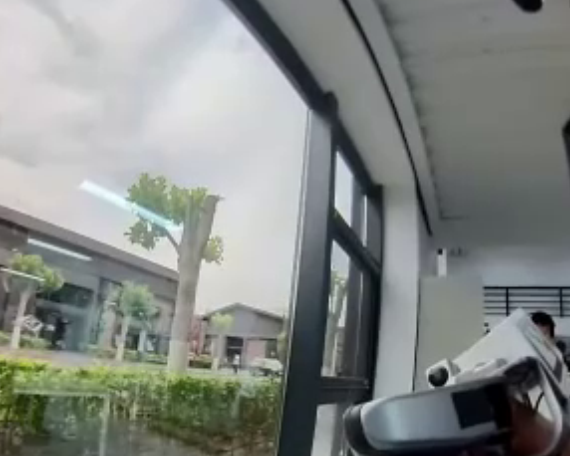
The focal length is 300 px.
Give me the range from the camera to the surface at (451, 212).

Approx. 107.5 in

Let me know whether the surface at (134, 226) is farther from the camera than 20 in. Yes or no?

Yes

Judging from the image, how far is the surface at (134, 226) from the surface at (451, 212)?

Approx. 108.8 in

